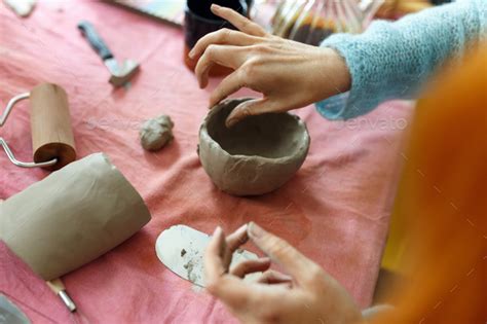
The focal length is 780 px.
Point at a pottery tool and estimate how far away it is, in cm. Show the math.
Pixel: (190, 253)
Edges: (155, 244), (259, 273)
Size in pixels = √((259 - 155)² + (273 - 244)²) = 108 px
Real size ≈ 10.6 cm
Distance from the camera = focal length × real size / size in pixels = 780 × 10.6 / 108 = 76.6 cm
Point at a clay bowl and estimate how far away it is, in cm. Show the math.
Pixel: (252, 149)
Edges: (198, 150), (307, 150)
Size in pixels = 307 - 198 = 109 px
Real size ≈ 11.4 cm
Distance from the camera = focal length × real size / size in pixels = 780 × 11.4 / 109 = 81.6 cm
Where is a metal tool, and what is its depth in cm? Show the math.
Pixel: (108, 57)
Edges: (79, 23), (128, 79)
Size in pixels = √((128 - 79)² + (79 - 23)²) = 74 px
Real size ≈ 9.3 cm
Distance from the camera = focal length × real size / size in pixels = 780 × 9.3 / 74 = 98.0 cm
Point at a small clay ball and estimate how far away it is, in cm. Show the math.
Pixel: (156, 133)
Edges: (144, 147), (169, 116)
Size in pixels = √((169 - 144)² + (147 - 116)²) = 40 px
Real size ≈ 4.4 cm
Distance from the camera = focal length × real size / size in pixels = 780 × 4.4 / 40 = 85.8 cm
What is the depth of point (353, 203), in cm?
86.4
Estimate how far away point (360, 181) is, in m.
0.89
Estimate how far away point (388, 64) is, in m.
0.80
